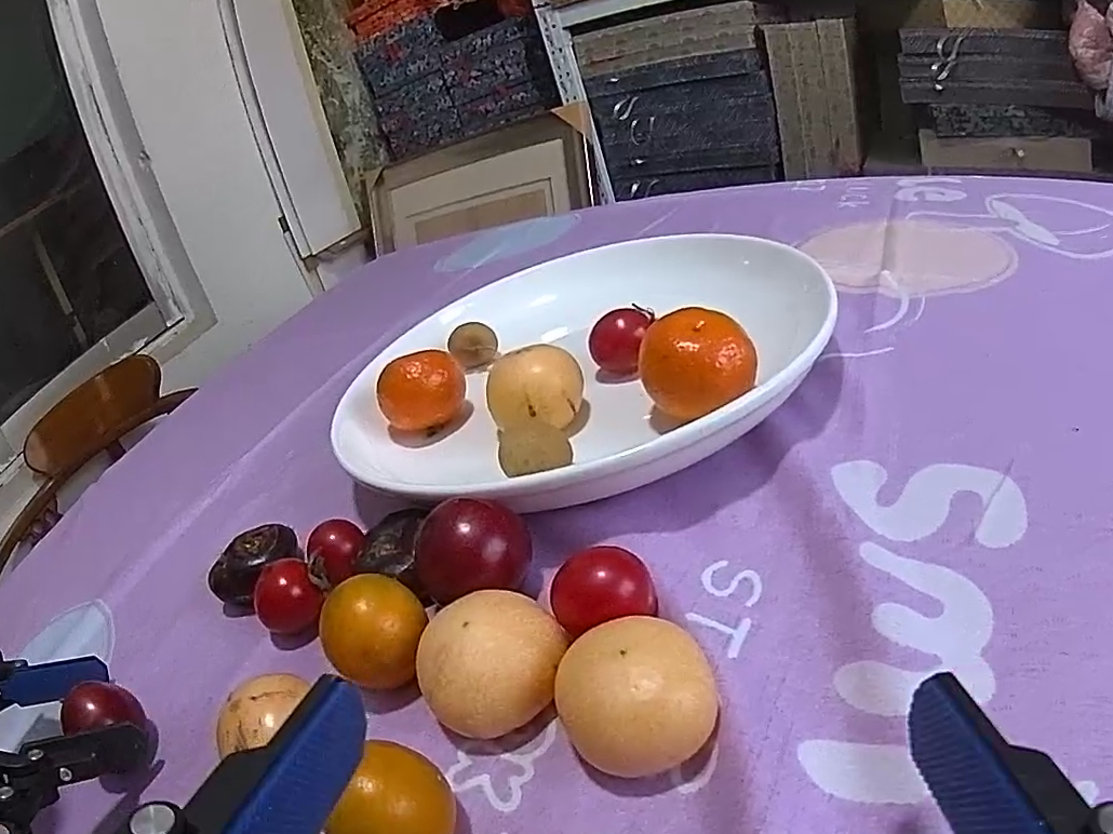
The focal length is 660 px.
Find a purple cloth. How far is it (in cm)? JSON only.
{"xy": [1069, 465], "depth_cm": 21.5}
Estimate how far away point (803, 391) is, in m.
0.294
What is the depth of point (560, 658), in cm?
18.9
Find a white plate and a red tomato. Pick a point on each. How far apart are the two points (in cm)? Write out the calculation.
White plate: pixel (775, 290), depth ~ 33.7 cm
Red tomato: pixel (601, 582), depth ~ 19.3 cm
Gap across the image ~ 15.9 cm
Depth gap = 33.7 - 19.3 = 14.4 cm
Distance = sqrt(gap across the image**2 + depth gap**2) = sqrt(15.9**2 + 14.4**2) = 21.5 cm
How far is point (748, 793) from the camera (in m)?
0.156
